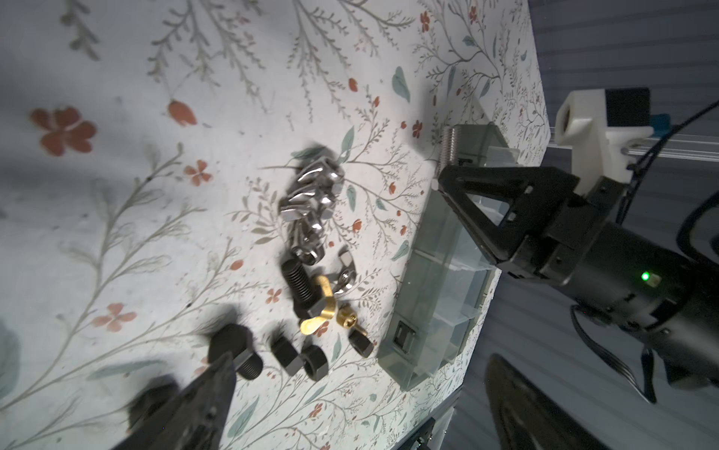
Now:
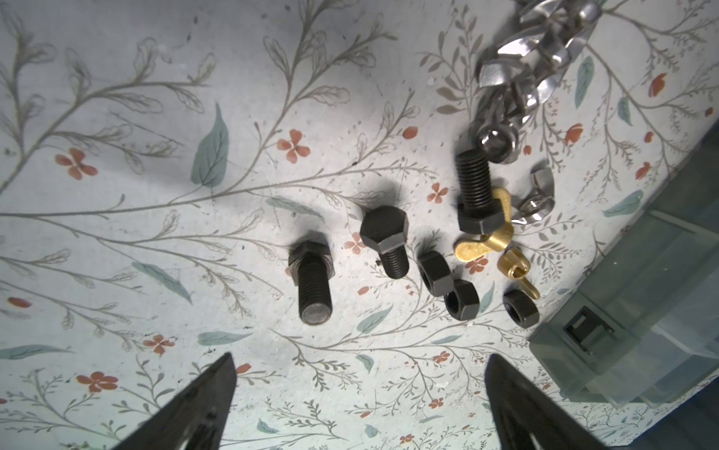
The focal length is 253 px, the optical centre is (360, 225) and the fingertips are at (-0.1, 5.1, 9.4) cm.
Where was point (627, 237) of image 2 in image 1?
[409, 267]
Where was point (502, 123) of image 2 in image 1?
[304, 243]
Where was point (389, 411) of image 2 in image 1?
out of view
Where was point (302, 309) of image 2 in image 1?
out of view
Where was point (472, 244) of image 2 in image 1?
[311, 319]
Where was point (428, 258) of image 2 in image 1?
[278, 347]
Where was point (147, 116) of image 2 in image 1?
out of view
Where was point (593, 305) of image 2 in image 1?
[403, 318]
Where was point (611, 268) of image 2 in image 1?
[407, 287]
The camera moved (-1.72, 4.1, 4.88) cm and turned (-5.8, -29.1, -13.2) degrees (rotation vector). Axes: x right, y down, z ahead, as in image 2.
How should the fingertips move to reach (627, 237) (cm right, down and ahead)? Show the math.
Match in image 1: (409, 267)
Lens distortion: small
With the camera's turn undone = (409, 267) rotated by (5.8, 29.1, 13.2) degrees = (557, 278)
Shift in x = 557 − 627 = -70 px
Pixels from centre = 557 − 360 = 197 px
Depth = (focal length × move right − pixels from centre × move ahead) / shift = (253 × (-1.72) − 197 × 4.88) / (-70) = (-435.16 − 961.36) / (-70) = -1396.52 / (-70) = 20.0 cm
Right of the camera = (x − centre x) × depth / focal length = (627 − 360) × 20.0 / 253 = 21.1 cm
Down from the camera = (y − centre y) × depth / focal length = (237 − 225) × 20.0 / 253 = 0.9 cm
From the fingertips = (right, down, depth) − fingertips = (21.1, 0.9, 20.0) − (-0.1, 5.1, 9.4) = (21.2, -4.2, 10.6) cm
Would closing now pinch that exact spot? no
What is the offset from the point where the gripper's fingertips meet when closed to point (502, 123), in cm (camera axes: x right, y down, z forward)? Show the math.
Match in image 1: (304, 243)
Lens distortion: small, but non-square pixels can throw off triangulation
Estimated depth ≈ 12.0 cm
Right of the camera ≈ 6.8 cm
Down from the camera ≈ -4.5 cm
From the fingertips = (right, down, depth) − fingertips = (6.8, -4.5, 12.0) − (-0.1, 5.1, 9.4) = (6.9, -9.6, 2.6) cm
Would closing now pinch that exact spot? no
